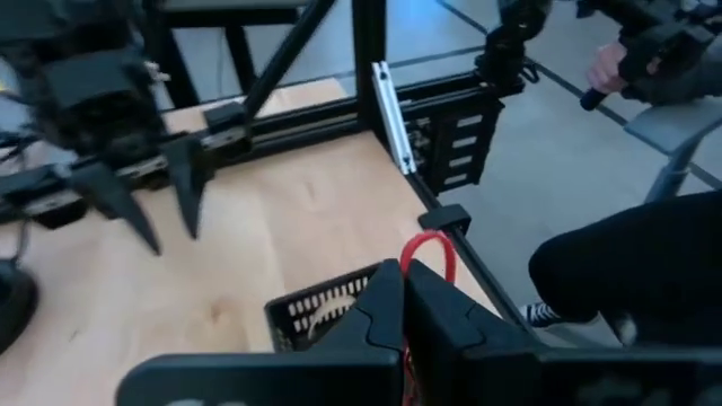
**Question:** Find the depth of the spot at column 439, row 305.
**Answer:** That's 0.075 meters.

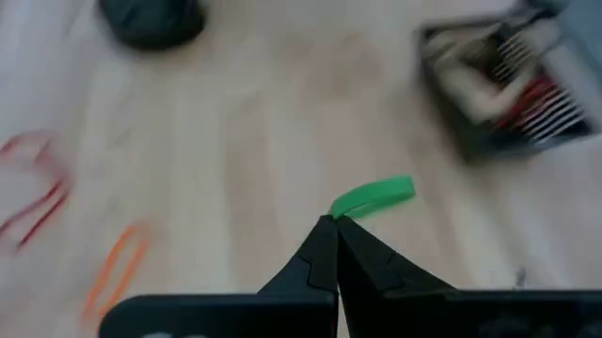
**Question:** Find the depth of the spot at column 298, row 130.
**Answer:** That's 0.313 meters.

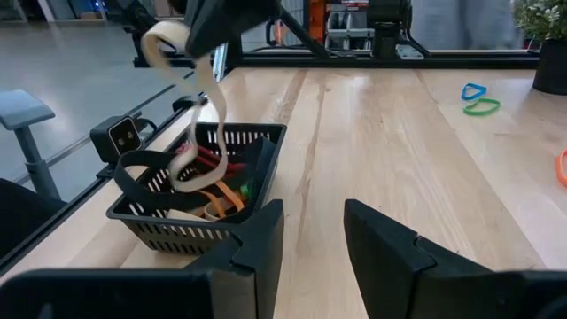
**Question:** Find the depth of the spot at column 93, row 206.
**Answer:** That's 0.292 meters.

